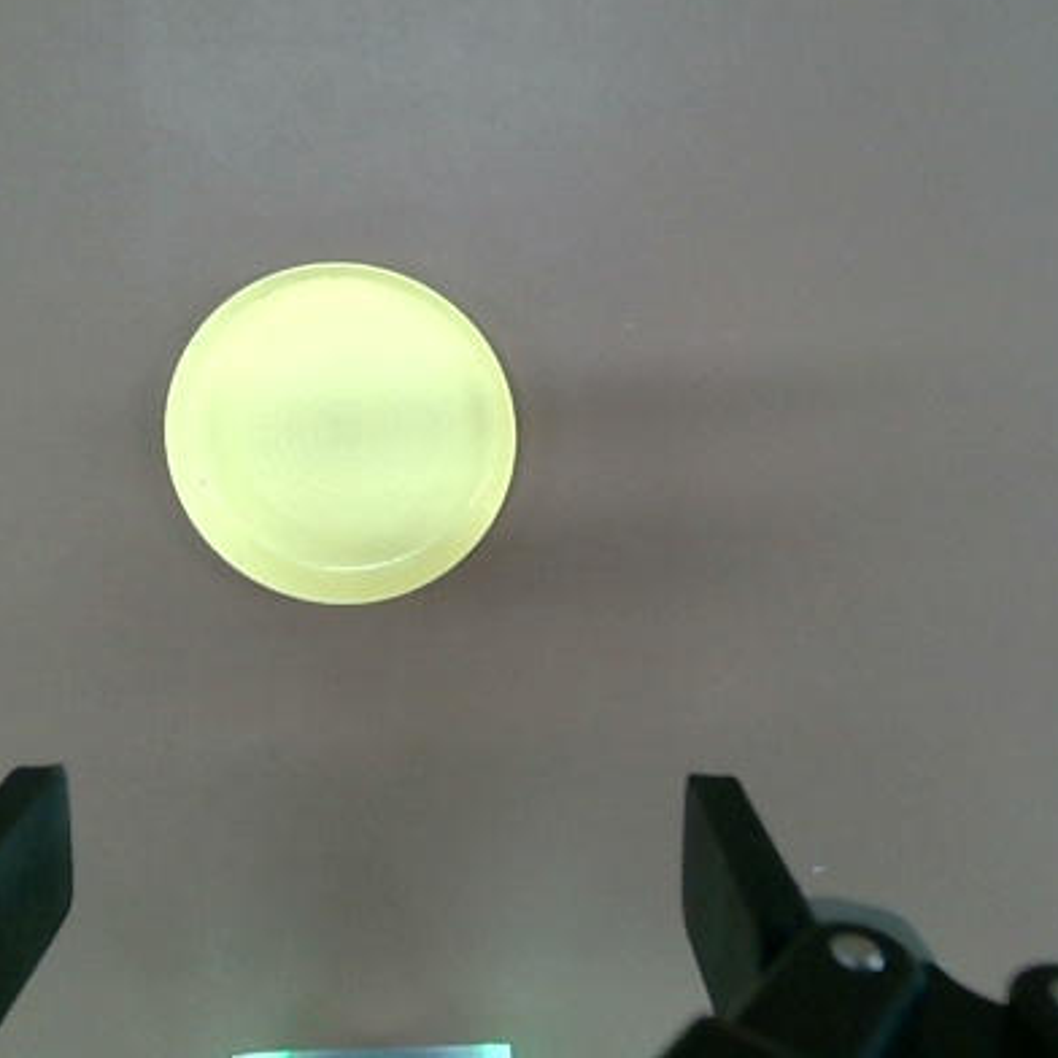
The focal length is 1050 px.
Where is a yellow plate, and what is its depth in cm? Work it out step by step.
Pixel: (344, 435)
Opposite edges: (163, 433), (516, 433)
Size in the image = 516 - 163 = 353 px
Actual size: about 18.9 cm
Distance from the camera = focal length * actual size / size in the image = 1050 * 18.9 / 353 = 56.2 cm
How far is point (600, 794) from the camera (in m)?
0.615
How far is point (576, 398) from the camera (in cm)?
56.6
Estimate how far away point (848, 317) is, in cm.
55.7
